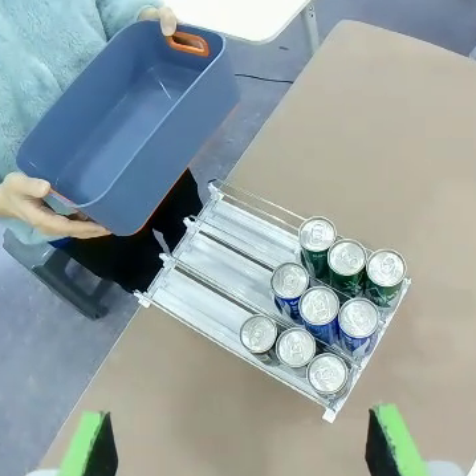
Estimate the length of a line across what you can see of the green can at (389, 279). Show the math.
Actual span ≈ 4.6 cm
Endpoints: (368, 273), (402, 284)
Span in pixels = √((402 - 368)² + (284 - 273)²) = 36 px
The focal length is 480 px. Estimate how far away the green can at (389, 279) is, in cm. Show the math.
Distance = focal length × actual span / span in pixels = 480 × 4.6 / 36 = 61.3 cm
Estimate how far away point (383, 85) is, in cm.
86.2
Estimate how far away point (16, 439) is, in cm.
171.9
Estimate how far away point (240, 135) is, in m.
2.06
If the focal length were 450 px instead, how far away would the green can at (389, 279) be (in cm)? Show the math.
Distance = focal length × actual span / span in pixels = 450 × 4.6 / 36 = 57.5 cm
